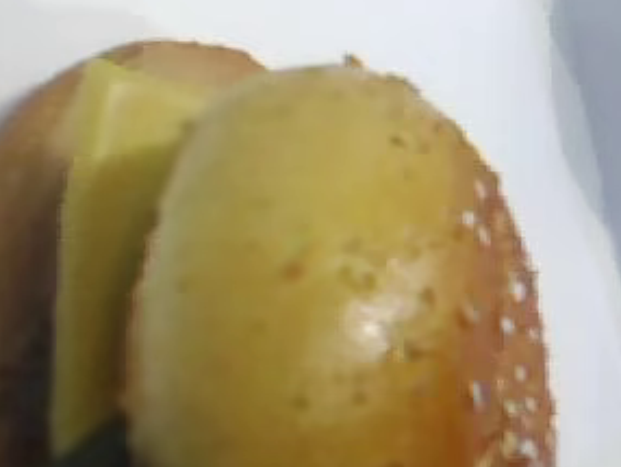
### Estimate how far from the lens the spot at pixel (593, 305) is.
That's 30.7 cm.

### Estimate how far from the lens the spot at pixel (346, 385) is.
That's 10.5 cm.

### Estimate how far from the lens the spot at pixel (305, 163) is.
That's 11.5 cm.

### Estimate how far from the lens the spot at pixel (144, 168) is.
That's 14.3 cm.

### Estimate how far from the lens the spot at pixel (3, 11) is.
That's 18.0 cm.

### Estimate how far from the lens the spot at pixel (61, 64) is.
That's 18.7 cm.

